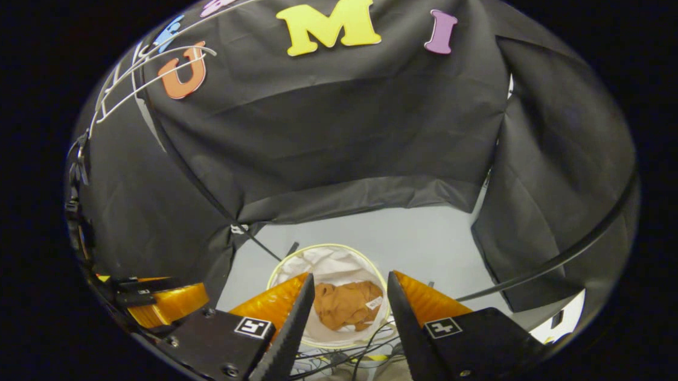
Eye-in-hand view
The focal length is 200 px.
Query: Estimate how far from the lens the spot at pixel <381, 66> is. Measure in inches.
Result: ~23.1 in.
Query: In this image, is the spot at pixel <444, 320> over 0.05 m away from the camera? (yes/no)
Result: Yes.
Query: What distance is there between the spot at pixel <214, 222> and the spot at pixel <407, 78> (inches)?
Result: ~43.8 in.
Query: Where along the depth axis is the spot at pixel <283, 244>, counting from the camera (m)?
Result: ~1.164 m.
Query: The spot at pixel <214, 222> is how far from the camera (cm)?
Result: ~77.3 cm.
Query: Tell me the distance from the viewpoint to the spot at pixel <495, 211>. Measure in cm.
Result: ~74.1 cm.
